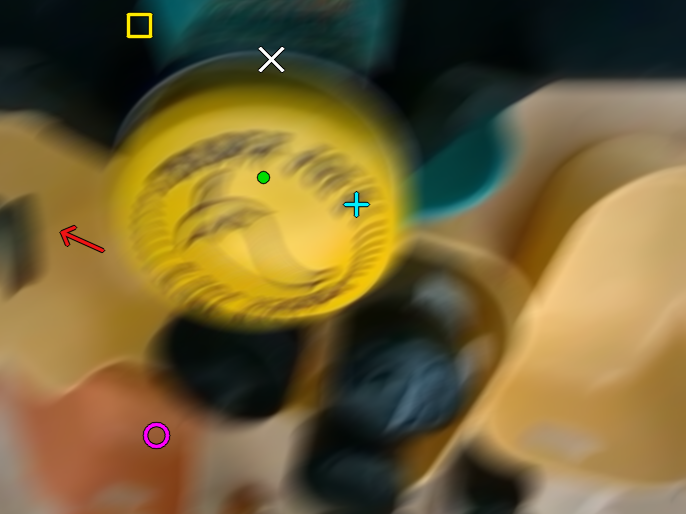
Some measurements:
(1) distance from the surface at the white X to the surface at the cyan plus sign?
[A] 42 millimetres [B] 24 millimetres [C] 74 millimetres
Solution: [B] 24 millimetres
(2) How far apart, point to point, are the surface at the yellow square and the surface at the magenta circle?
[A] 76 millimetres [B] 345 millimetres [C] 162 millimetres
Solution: [B] 345 millimetres
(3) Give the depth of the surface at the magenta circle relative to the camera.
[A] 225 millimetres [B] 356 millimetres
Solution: [B] 356 millimetres
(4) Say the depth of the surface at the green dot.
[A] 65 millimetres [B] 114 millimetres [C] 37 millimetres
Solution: [A] 65 millimetres
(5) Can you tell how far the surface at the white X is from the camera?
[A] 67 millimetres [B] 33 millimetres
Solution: [A] 67 millimetres
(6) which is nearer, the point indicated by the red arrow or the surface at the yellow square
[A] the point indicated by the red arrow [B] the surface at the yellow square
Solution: [B] the surface at the yellow square
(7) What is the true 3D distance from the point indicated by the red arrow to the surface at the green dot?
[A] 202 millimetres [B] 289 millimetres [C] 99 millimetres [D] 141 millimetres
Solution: [A] 202 millimetres
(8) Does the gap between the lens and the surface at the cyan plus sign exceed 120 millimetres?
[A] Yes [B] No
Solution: [B] No
